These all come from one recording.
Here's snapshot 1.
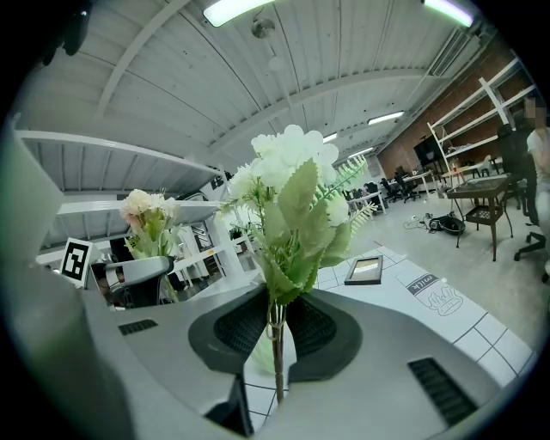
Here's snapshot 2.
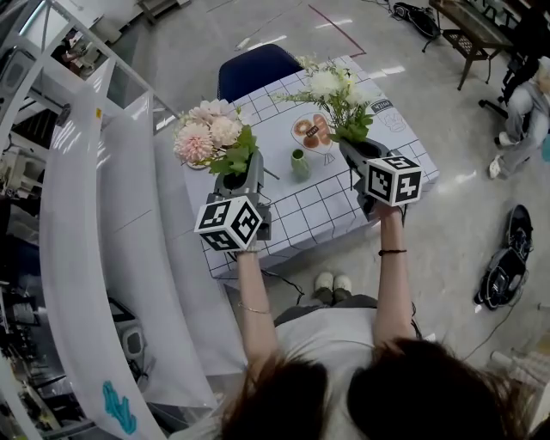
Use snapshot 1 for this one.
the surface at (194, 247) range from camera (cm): 340
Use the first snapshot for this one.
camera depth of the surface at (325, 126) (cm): 287
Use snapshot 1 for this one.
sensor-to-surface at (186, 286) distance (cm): 300
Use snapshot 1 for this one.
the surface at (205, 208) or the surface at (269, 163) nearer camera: surface at (269, 163)
